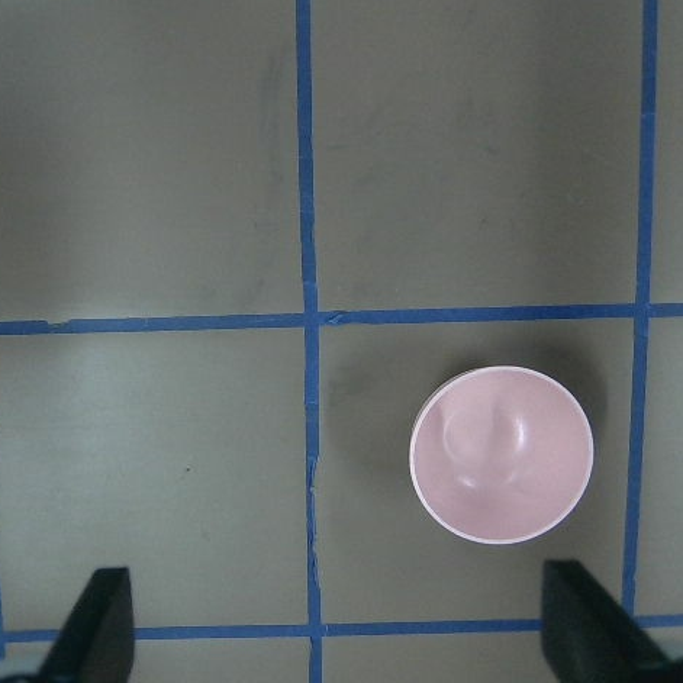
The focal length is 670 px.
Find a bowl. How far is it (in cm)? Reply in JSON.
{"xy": [501, 450], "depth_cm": 48.8}
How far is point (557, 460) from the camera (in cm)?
46.3
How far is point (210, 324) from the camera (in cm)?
47.9
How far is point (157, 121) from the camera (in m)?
0.461
